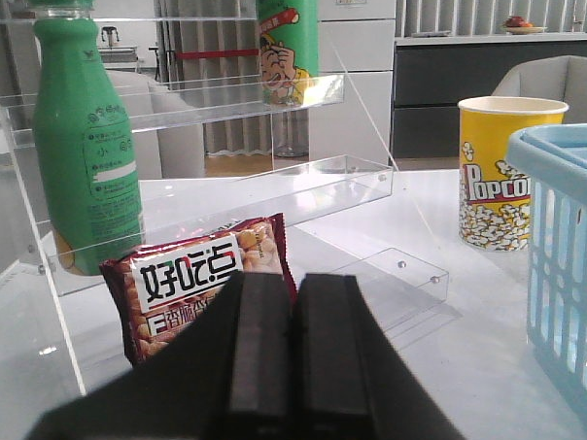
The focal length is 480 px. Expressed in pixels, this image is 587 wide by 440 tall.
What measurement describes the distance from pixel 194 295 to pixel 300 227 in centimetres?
36.5

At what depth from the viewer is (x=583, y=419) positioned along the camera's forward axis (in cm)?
34.3

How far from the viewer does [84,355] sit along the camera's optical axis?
43.7 centimetres

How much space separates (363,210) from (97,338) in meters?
0.438

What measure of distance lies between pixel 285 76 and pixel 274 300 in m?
0.427

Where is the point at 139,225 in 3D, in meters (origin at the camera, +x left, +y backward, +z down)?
(0.119, -0.371, 0.004)

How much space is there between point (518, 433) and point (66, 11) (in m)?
0.416

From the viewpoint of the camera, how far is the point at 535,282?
392 mm

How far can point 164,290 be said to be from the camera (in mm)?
333

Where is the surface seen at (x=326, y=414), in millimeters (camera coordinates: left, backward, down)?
(-5, -70, 28)

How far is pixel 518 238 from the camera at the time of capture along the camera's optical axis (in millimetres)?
590

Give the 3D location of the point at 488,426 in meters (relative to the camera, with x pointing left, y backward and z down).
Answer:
(-0.138, -0.348, 0.146)

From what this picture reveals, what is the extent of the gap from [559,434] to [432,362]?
4.08 inches

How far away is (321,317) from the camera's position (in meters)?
0.095

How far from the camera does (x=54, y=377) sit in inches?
16.13

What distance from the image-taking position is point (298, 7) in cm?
47.0

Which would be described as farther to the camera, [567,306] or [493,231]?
[493,231]

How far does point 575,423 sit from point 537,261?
0.384 ft

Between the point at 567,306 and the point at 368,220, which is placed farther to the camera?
the point at 368,220

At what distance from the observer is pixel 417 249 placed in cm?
61.9

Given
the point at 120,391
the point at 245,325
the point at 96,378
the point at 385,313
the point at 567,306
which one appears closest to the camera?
the point at 120,391

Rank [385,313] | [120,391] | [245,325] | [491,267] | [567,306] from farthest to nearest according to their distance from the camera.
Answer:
[491,267]
[385,313]
[567,306]
[245,325]
[120,391]

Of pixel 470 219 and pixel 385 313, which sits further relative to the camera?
pixel 470 219
